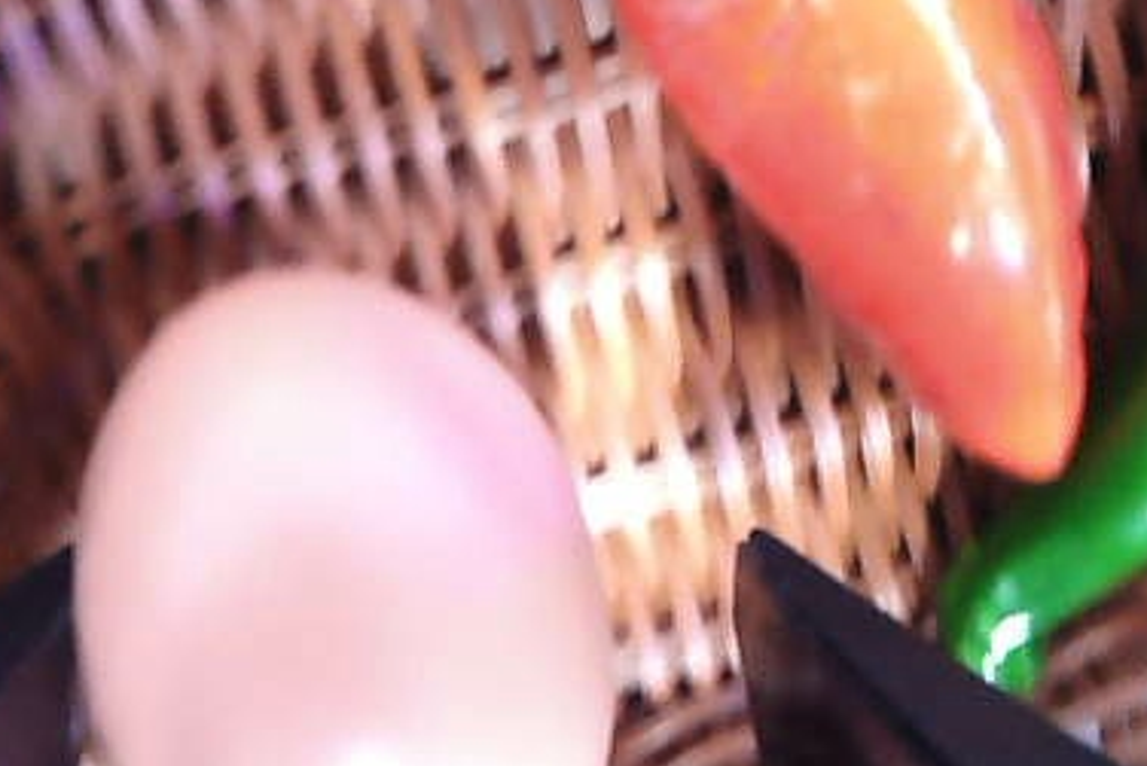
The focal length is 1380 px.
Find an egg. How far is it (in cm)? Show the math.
Position in the image: (343, 621)
Edge pixels: (81, 641), (601, 601)
Span in the image = √((601 − 81)² + (641 − 601)²) = 522 px
Real span ≈ 4.2 cm
Depth = focal length × real span / span in the image = 1380 × 4.2 / 522 = 11.1 cm
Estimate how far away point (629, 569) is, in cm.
15.1
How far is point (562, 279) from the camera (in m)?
0.14
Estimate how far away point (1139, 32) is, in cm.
13.6
